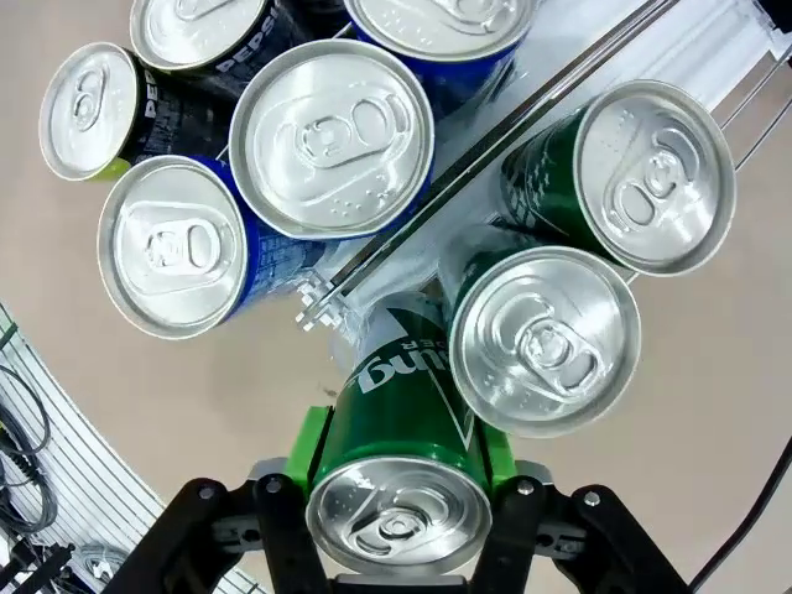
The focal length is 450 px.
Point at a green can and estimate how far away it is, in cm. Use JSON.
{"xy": [400, 504], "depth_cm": 9.9}
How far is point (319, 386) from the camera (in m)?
0.272
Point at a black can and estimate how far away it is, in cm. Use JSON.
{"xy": [215, 43], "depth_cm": 11.2}
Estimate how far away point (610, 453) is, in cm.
26.8
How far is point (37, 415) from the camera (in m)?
0.467
